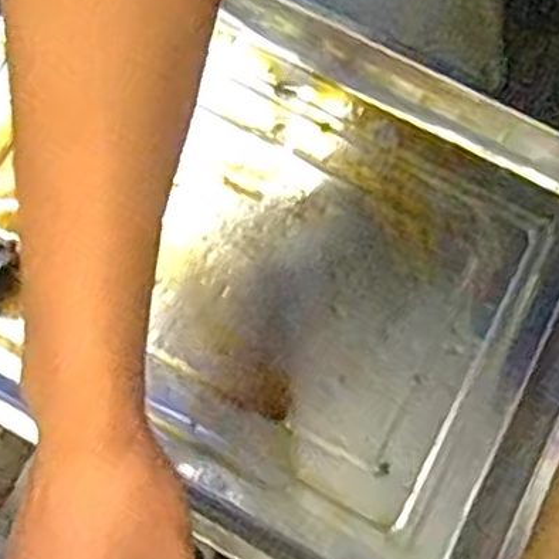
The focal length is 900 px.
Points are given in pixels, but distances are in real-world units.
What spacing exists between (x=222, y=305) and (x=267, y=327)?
0.033 m

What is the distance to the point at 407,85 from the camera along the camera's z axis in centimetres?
64.5

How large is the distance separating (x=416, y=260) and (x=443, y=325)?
0.049m

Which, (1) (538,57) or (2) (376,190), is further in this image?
(1) (538,57)

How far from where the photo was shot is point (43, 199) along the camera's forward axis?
335 millimetres

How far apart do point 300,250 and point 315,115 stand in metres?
0.099

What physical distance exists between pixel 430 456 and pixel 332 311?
11.1 centimetres

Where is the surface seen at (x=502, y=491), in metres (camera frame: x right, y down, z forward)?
(0.129, 0.123, 0.535)

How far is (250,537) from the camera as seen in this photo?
1.766 feet

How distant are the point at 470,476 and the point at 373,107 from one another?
25.9cm

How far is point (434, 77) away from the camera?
2.120 ft

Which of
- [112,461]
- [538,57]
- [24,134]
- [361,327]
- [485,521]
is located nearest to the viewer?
[24,134]

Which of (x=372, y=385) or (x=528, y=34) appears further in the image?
(x=528, y=34)

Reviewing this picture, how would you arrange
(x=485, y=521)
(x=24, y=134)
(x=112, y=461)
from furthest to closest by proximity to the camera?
(x=485, y=521), (x=112, y=461), (x=24, y=134)

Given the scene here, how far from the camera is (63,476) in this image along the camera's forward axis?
37.4cm

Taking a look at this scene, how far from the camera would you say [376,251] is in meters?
0.615

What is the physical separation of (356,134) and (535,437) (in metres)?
0.236

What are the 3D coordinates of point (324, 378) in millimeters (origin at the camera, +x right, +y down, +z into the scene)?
(29, 64, 585)

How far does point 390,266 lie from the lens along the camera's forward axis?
61.2cm

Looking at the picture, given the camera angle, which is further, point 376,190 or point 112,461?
point 376,190

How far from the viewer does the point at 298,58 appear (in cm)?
63.7

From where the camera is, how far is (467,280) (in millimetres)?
604

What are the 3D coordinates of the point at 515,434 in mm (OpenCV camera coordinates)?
(141, 93, 553)
